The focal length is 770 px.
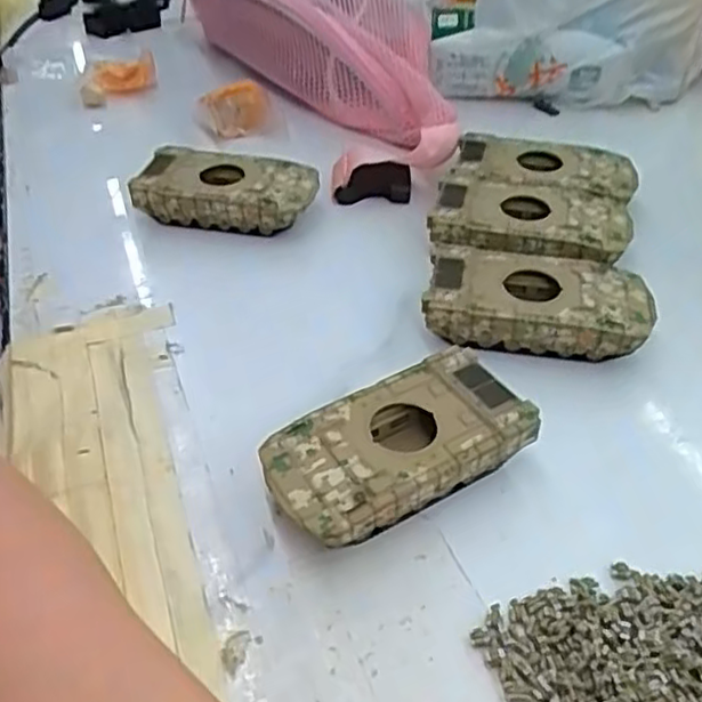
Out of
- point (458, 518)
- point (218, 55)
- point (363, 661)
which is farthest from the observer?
point (218, 55)

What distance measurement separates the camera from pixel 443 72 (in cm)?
52.3

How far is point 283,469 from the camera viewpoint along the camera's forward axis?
0.902ft

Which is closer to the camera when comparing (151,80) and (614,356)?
(614,356)

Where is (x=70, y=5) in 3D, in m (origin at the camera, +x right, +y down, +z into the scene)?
(-0.238, -0.293, 0.651)

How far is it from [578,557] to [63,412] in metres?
0.210

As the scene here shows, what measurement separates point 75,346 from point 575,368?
22.6 centimetres

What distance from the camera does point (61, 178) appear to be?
636mm

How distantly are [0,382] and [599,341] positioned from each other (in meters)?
0.264

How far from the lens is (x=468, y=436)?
28.1 centimetres

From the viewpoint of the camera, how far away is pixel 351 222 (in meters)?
0.437

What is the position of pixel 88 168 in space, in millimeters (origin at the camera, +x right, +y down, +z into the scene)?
(-212, -148, 621)

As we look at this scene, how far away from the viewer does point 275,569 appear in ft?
0.881

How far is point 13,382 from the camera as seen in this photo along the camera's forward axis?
0.340 metres

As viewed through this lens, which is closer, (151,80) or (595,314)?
(595,314)

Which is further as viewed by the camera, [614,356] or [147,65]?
[147,65]

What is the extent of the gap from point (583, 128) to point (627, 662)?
1.293ft

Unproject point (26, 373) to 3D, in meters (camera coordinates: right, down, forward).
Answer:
(-0.144, 0.010, 0.341)

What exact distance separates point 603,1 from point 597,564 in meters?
0.391

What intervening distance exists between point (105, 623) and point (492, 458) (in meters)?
0.148

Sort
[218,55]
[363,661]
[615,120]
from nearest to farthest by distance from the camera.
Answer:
[363,661] < [615,120] < [218,55]

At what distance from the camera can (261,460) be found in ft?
0.919

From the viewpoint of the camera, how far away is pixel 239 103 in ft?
1.642
